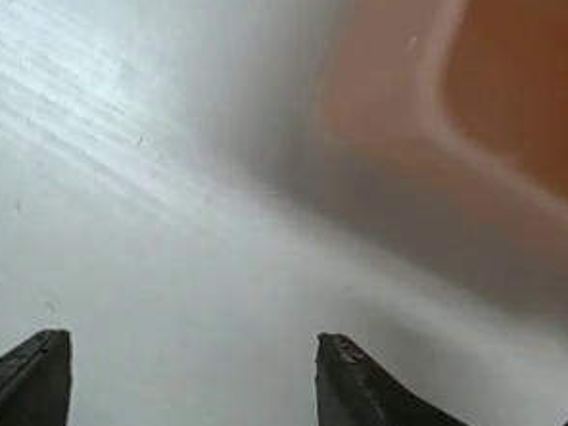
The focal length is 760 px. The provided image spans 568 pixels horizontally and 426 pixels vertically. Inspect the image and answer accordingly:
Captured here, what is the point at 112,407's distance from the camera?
1.014 feet

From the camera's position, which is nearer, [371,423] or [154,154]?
[371,423]

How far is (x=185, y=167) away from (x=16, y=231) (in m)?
0.076

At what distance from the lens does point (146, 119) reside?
313 millimetres

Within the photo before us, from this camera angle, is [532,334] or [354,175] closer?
[354,175]

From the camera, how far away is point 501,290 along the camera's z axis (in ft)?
1.335

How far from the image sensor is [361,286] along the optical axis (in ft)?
1.200

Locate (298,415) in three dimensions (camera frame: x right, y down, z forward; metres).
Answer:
(0.007, 0.095, 0.351)

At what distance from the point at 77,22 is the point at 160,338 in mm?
135

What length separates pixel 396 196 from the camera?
1.225 ft

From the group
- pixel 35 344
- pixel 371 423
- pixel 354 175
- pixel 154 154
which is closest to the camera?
pixel 371 423

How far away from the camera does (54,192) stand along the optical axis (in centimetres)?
29.6

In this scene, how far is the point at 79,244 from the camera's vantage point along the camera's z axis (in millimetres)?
301

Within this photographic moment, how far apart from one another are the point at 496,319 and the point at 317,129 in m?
0.146

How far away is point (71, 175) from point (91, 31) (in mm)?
58

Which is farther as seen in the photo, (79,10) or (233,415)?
(233,415)

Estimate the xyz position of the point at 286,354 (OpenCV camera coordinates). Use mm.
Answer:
(1, 66, 348)

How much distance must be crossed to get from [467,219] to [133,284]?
179 millimetres

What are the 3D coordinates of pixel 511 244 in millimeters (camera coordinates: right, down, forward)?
(119, 17, 409)

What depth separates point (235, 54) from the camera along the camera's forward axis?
1.087 ft

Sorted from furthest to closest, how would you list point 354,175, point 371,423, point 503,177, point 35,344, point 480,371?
point 480,371 > point 354,175 > point 503,177 > point 35,344 > point 371,423

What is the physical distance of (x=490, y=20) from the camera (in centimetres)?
39.4

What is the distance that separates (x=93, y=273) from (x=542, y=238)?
0.210m
